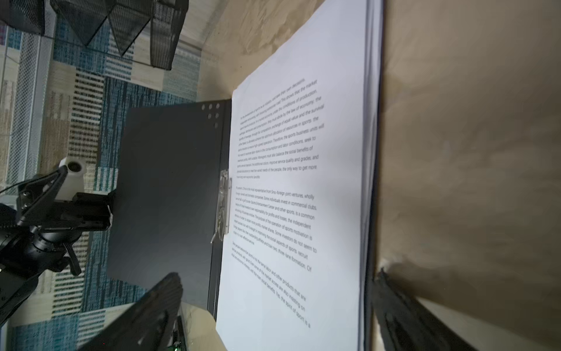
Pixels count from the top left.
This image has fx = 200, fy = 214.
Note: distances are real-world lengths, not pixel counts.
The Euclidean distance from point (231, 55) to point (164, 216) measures 27.9cm.
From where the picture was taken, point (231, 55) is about 34.8cm away.
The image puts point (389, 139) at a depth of 9.9cm.
